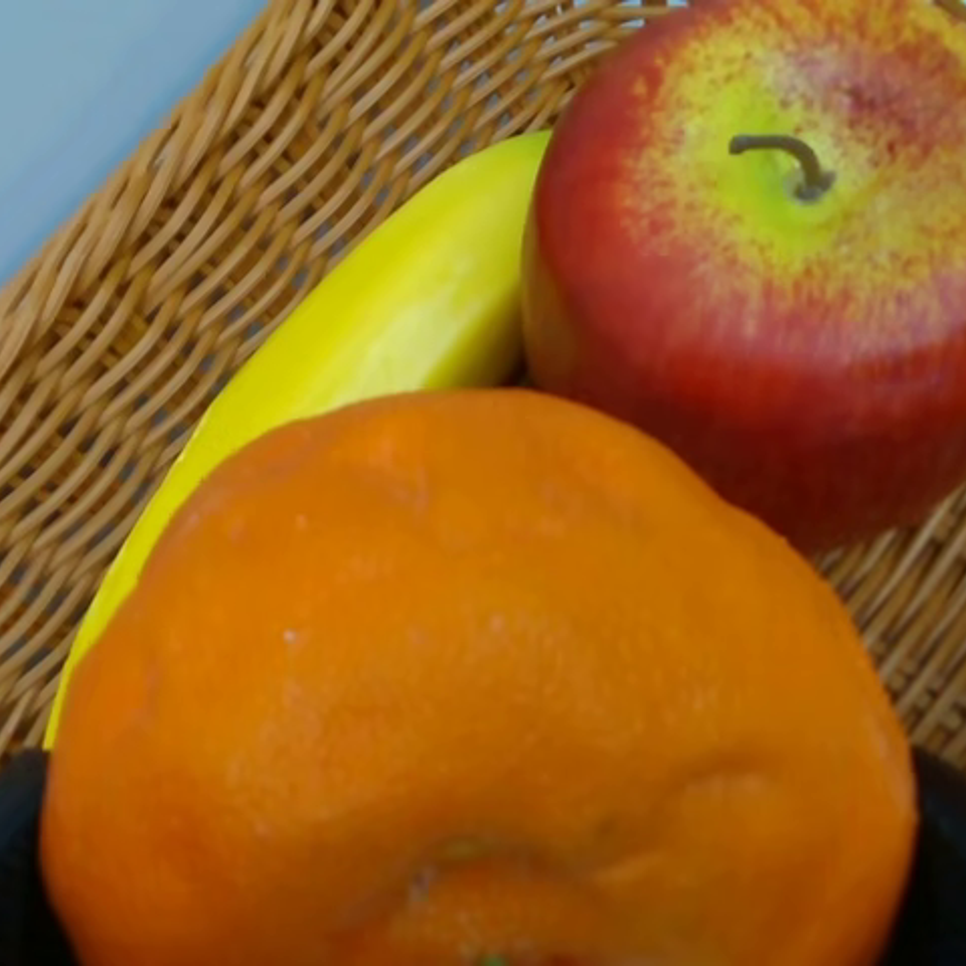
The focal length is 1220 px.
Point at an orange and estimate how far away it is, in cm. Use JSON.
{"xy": [453, 685], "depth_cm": 7.6}
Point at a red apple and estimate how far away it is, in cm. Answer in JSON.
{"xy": [824, 302], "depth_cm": 14.6}
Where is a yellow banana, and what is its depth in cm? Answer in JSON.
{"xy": [417, 310], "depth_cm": 18.5}
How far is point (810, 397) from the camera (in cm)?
14.7
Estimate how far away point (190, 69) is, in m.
0.218
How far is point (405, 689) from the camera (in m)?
0.076
